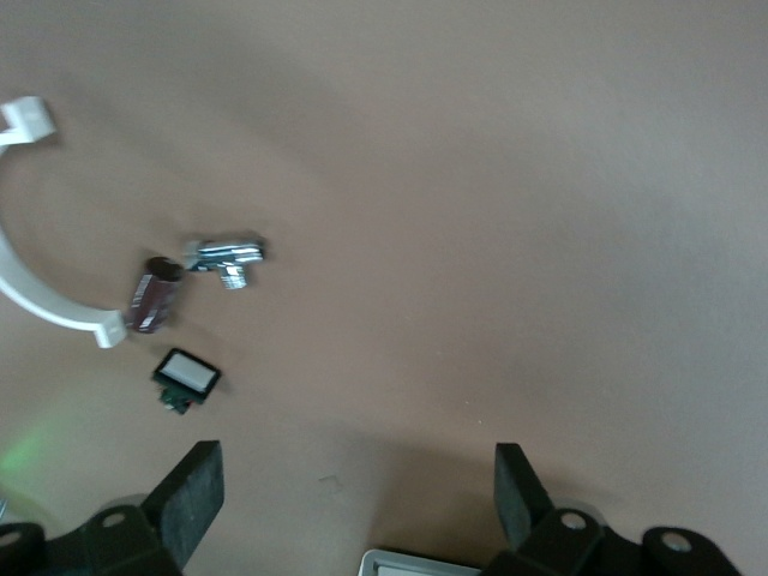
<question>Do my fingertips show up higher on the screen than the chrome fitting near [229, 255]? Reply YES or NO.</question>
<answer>NO.</answer>
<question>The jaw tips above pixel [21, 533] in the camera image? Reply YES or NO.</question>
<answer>YES.</answer>
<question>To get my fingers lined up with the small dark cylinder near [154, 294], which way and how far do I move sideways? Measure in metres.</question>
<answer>Estimate: 0.173 metres to the left.</answer>
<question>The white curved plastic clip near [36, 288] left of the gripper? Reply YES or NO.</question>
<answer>YES</answer>
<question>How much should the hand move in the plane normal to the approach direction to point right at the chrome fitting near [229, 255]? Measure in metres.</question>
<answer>Aligning the claw with the chrome fitting near [229, 255] in the gripper's own frame takes 0.107 metres to the left and 0.074 metres up.</answer>
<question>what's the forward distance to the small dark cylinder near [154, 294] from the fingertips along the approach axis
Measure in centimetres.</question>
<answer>20.3 centimetres forward.</answer>
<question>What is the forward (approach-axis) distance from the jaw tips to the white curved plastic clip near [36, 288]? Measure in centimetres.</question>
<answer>The white curved plastic clip near [36, 288]: 23.4 centimetres.</answer>
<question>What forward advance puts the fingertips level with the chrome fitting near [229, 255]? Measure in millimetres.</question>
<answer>About 186 millimetres, forward only.</answer>
